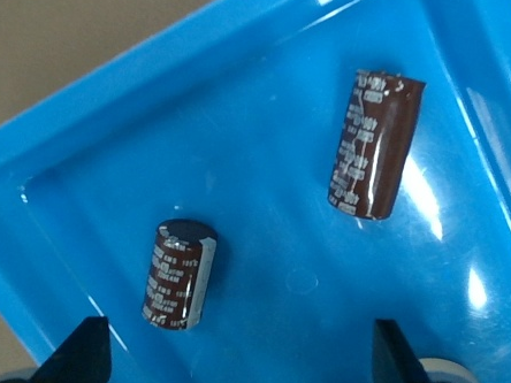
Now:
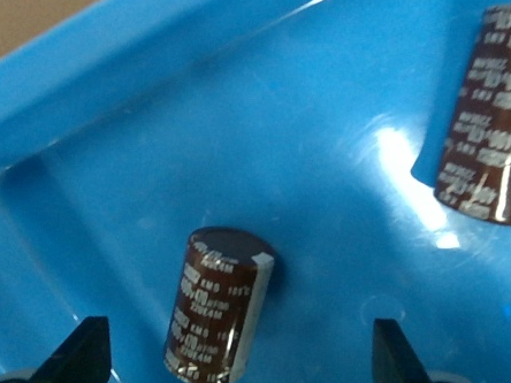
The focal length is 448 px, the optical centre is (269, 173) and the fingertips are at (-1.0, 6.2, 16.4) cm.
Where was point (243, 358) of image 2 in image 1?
[196, 310]
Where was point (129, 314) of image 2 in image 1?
[119, 281]
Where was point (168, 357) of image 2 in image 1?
[144, 309]
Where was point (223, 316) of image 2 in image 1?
[179, 280]
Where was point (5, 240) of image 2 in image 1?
[30, 229]
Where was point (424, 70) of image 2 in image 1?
[322, 109]
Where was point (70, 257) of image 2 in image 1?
[77, 239]
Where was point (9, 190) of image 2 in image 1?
[32, 192]
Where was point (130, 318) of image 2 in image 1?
[120, 283]
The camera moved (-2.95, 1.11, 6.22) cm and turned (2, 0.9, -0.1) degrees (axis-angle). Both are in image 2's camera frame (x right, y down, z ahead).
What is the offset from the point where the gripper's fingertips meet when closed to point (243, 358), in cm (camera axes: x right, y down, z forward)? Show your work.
In image 1: (196, 310)
Lens distortion: small
With the camera's turn undone = (196, 310) rotated by (-2, -0.9, 0.1) degrees = (188, 328)
Disparity in x = 188 - 243 = -55 px
Pixels from centre = 188 - 269 = -81 px
Depth = (focal length · move right - pixels from centre · move ahead) / disparity = (448 · (-2.95) - (-81) · 6.22) / (-55) = (-1321.6 - (-503.82)) / (-55) = -817.78 / (-55) = 14.9 cm
Right of the camera = (x - centre x) · depth / focal length = (243 - 269) · 14.9 / 448 = -0.9 cm
Down from the camera = (y - centre y) · depth / focal length = (358 - 173) · 14.9 / 448 = 6.2 cm
Offset = (right, down, depth) - fingertips = (-0.9, 6.2, 14.9) - (-1.0, 6.2, 16.4) = (0.1, 0.0, -1.5) cm
Between the fingers? yes
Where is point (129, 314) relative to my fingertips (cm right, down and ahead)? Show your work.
In image 1: (119, 281)
Lens distortion: small
With the camera's turn undone = (119, 281) rotated by (-2, -0.9, 0.1) degrees = (110, 298)
Disparity in x = 110 - 129 = -19 px
Pixels from centre = 110 - 269 = -159 px
Depth = (focal length · move right - pixels from centre · move ahead) / disparity = (448 · (-2.95) - (-159) · 6.22) / (-19) = (-1321.6 - (-988.98)) / (-19) = -332.62 / (-19) = 17.5 cm
Right of the camera = (x - centre x) · depth / focal length = (129 - 269) · 17.5 / 448 = -5.5 cm
Down from the camera = (y - centre y) · depth / focal length = (314 - 173) · 17.5 / 448 = 5.5 cm
Offset = (right, down, depth) - fingertips = (-5.5, 5.5, 17.5) - (-1.0, 6.2, 16.4) = (-4.5, -0.7, 1.1) cm
Between the fingers? maybe
